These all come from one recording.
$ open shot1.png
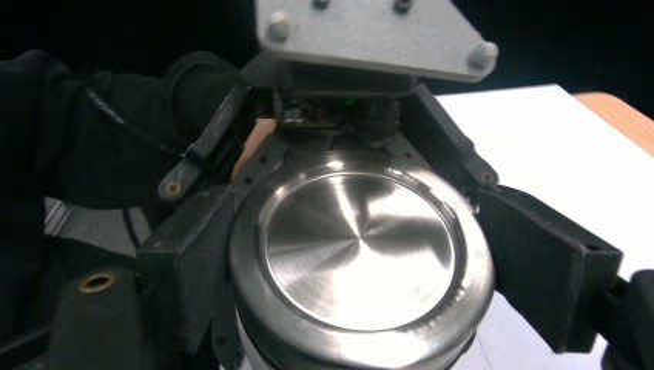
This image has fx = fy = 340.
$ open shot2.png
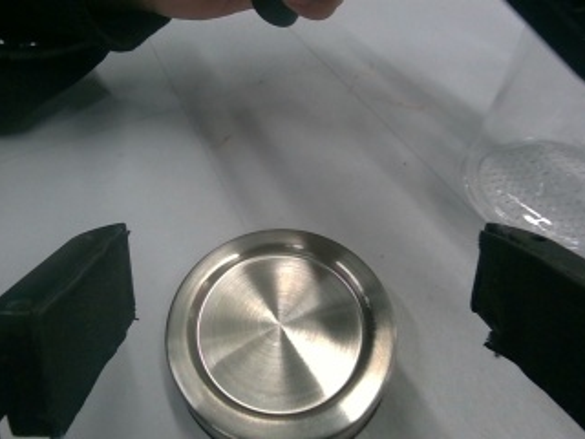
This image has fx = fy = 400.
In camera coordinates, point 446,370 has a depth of 13.4cm.
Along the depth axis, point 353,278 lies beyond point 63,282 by 6.9cm.
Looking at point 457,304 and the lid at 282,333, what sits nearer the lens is the lid at 282,333.
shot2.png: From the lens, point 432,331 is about 14.3cm away.
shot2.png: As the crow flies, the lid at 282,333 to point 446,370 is 5.7cm.
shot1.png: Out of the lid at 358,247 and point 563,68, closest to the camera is the lid at 358,247.
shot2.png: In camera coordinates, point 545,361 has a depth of 7.8cm.
